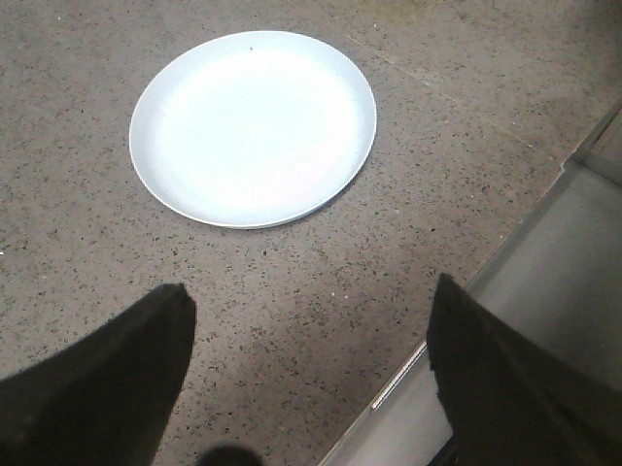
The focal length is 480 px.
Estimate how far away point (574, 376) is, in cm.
7.7
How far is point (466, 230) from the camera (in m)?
0.322
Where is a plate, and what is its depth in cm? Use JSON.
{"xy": [254, 128], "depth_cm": 37.3}
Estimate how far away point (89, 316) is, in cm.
30.9
